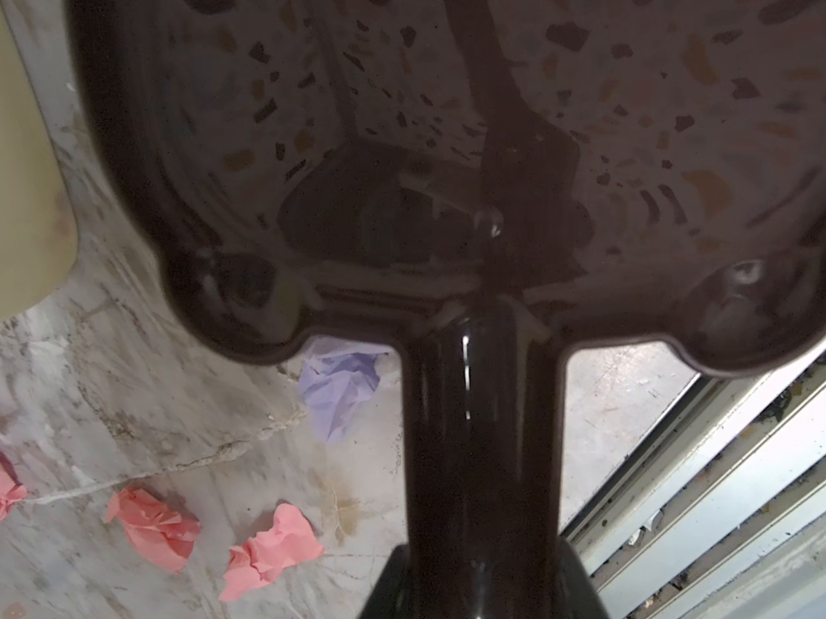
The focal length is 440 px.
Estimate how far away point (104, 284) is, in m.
0.22
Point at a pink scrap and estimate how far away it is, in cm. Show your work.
Location: (282, 547)
Opposite edges: (225, 572), (310, 524)
Span in pixels = √((310 - 225)² + (572 - 524)²) = 98 px
True span ≈ 6.2 cm
Depth = focal length · true span / span in pixels = 440 · 6.2 / 98 = 27.8 cm
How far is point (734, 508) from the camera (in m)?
0.19
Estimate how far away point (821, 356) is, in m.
0.15
